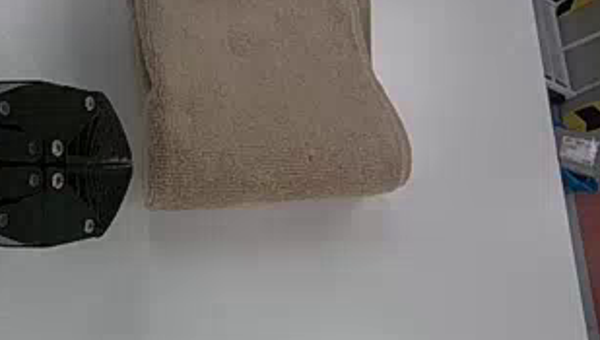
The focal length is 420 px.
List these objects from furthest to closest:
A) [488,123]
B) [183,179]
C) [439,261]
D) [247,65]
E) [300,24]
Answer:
[488,123] > [439,261] > [300,24] > [247,65] > [183,179]

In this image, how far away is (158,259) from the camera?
244 millimetres

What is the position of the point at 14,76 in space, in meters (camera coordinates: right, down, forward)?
(-0.164, -0.054, 0.229)

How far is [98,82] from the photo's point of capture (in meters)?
0.253

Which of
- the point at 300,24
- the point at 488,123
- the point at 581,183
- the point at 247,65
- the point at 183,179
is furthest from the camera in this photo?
the point at 581,183

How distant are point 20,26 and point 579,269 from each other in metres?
2.229

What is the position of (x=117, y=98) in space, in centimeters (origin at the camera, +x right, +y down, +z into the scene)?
(-11.5, -4.5, 25.7)

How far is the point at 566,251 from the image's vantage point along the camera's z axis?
44.6 cm

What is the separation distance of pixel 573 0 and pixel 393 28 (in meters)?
2.354

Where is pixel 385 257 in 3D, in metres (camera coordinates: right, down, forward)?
(0.065, 0.067, 0.329)

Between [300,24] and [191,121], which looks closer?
[191,121]

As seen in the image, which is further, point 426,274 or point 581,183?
point 581,183

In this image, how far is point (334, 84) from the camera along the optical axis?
30.7cm

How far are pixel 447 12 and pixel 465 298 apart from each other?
0.295 metres

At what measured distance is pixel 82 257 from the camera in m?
0.224

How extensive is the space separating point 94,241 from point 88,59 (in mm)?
114

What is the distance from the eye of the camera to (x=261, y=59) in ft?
0.929

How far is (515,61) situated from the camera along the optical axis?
0.501 meters

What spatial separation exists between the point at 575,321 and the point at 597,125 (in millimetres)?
2032

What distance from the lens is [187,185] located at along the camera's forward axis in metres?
0.231

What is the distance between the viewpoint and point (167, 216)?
253 mm

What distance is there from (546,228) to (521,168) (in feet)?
0.212

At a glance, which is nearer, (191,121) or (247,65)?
(191,121)
